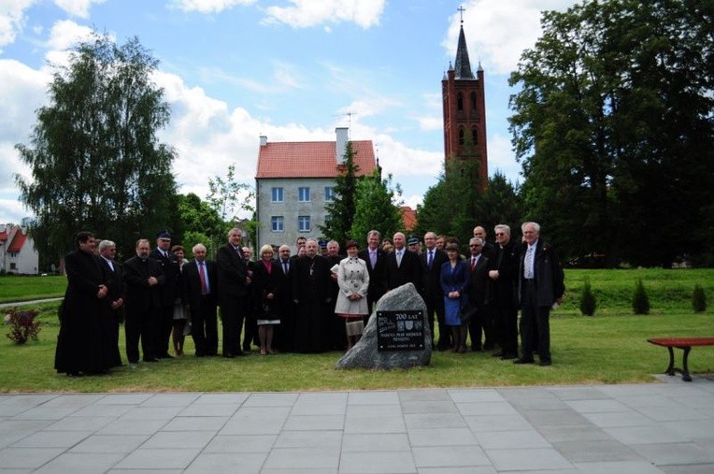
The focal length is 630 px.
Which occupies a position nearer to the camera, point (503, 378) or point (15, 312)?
point (503, 378)

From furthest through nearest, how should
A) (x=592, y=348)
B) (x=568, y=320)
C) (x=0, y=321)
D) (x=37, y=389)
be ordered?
1. (x=0, y=321)
2. (x=568, y=320)
3. (x=592, y=348)
4. (x=37, y=389)

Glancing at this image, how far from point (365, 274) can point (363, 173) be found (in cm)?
4611

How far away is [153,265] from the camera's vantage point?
35.9 ft

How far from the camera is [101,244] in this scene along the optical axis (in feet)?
34.7

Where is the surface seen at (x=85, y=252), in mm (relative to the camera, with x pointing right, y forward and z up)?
(-4191, 9719, -245)

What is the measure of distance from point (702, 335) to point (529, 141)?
26478 millimetres

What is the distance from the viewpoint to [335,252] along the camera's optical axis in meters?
12.3

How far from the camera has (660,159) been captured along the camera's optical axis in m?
35.2

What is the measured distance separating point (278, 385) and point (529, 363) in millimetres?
3996

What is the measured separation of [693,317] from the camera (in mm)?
17453

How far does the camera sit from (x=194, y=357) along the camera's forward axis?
37.7ft

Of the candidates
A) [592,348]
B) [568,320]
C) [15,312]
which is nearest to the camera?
[592,348]

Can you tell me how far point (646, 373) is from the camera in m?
8.63

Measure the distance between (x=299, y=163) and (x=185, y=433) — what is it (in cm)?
5534

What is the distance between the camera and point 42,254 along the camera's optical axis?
3381cm

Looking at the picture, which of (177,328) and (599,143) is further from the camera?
(599,143)

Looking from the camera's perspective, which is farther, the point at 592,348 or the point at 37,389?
the point at 592,348

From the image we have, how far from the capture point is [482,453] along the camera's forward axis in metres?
5.28

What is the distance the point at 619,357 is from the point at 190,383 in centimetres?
669

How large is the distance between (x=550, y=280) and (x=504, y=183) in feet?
132

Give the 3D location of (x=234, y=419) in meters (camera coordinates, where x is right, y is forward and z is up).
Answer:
(-1.29, 6.61, -1.91)

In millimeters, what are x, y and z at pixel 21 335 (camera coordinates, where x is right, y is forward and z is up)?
(-7721, 14469, -2255)
